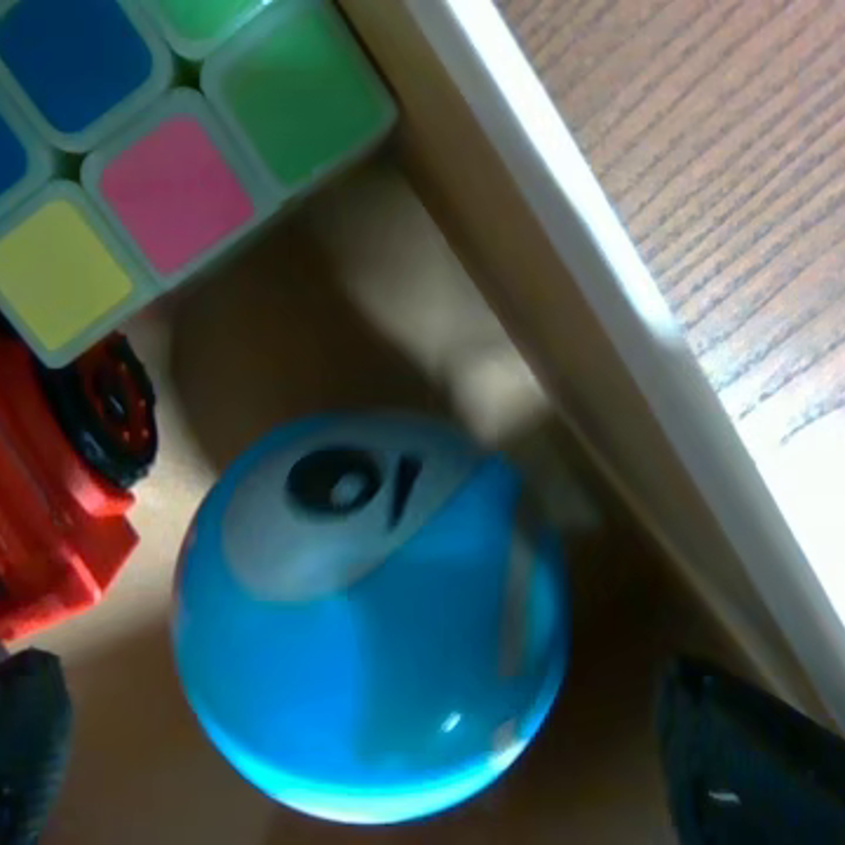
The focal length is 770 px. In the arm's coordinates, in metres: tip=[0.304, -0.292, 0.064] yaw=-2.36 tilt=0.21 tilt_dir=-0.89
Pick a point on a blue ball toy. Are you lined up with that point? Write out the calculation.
Blue ball toy: pixel (372, 634)
Where the gripper would land: (345, 639)
Offset right in the image ≈ 0.004 m
Offset up in the image ≈ 0.000 m
Image right, in the arm's axes = (cos(yaw), sin(yaw)) = (cos(-2.36), sin(-2.36)) = (-0.710, -0.704)
Image up, in the arm's axes = (-sin(yaw), cos(yaw)) = (0.704, -0.710)
Move = offset right × image right + offset up × image up = 0.004 × (-0.710, -0.704) + 0.000 × (0.704, -0.710) = (-0.003, -0.003) m
Target = tip + move = (0.304, -0.292) + (-0.003, -0.003) = (0.301, -0.295) m
Length of the move = √((-0.003)² + (-0.003)²) = 0.004 m
Lined up (within 0.02 m)? 0.004 < 0.02, so yes
